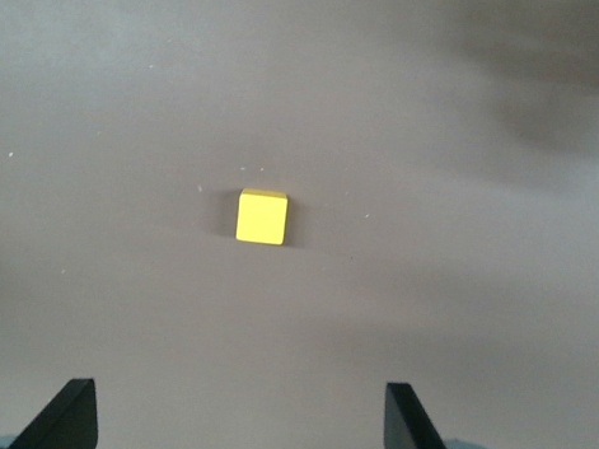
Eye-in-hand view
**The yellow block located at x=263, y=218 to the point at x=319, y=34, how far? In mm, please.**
Around 206 millimetres

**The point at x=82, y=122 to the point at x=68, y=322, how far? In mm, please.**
Around 240 millimetres

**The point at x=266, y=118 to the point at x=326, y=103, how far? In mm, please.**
Around 68 millimetres

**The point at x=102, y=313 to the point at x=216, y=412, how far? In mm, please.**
Around 187 millimetres

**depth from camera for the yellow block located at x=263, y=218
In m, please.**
Around 0.513 metres

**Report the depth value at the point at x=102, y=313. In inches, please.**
Around 22.9 inches

